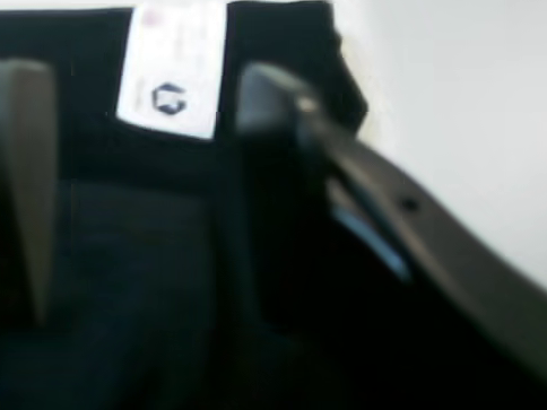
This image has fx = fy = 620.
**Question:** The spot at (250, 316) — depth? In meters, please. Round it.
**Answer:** 0.17 m.

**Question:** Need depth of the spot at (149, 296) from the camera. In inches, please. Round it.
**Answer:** 6 in.

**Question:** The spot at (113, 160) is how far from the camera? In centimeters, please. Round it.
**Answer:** 18 cm.

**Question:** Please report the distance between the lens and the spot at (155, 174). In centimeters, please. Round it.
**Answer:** 18 cm.

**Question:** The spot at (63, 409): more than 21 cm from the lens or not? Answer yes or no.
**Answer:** No.

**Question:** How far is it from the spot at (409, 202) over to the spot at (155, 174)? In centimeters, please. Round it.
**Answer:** 11 cm.

